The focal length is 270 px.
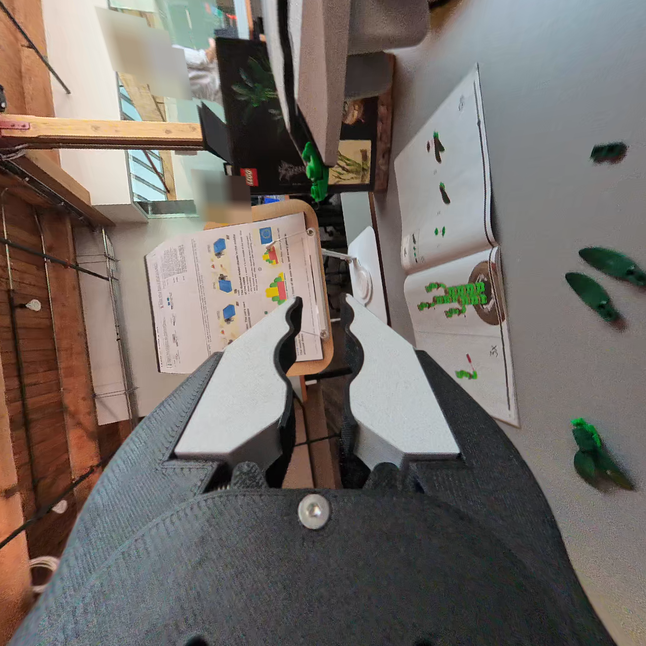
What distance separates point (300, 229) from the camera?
0.515 metres

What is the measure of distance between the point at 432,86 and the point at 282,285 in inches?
14.42

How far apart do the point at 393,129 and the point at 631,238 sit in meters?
0.380

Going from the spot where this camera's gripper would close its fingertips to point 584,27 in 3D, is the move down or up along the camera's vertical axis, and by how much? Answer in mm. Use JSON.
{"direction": "up", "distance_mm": 201}

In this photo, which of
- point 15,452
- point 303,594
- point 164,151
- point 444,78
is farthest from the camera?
point 164,151

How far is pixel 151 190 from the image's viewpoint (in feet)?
13.477

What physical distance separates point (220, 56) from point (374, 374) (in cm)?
49.5

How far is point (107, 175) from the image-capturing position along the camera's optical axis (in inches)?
144.46

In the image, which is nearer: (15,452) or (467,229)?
(467,229)

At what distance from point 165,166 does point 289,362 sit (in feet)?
16.872

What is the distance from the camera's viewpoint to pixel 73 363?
347.7 centimetres

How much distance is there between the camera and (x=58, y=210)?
3.544 meters

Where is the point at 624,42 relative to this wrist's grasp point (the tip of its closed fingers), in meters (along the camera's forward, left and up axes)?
(0.026, -0.200, 0.171)

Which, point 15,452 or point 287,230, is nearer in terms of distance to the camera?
point 287,230

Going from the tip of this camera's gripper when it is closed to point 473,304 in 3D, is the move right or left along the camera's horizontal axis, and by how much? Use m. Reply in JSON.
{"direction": "right", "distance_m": 0.181}

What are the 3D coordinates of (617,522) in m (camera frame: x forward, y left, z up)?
(0.218, -0.237, -0.160)

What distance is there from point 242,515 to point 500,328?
0.326 metres

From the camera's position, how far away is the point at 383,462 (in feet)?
0.219

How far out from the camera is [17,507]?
91.89 inches

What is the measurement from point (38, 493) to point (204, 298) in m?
4.112

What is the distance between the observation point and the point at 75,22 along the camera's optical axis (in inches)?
145.18

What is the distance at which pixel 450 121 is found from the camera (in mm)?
328

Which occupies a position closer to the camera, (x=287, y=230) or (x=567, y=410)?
(x=567, y=410)

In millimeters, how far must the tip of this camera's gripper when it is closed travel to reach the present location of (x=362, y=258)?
502

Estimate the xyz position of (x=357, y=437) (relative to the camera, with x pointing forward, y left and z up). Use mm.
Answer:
(71, -9, -30)

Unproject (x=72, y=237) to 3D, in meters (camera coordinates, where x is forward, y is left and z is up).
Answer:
(3.966, 3.661, 1.258)

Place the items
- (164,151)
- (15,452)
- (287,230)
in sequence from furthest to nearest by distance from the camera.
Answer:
(164,151)
(15,452)
(287,230)
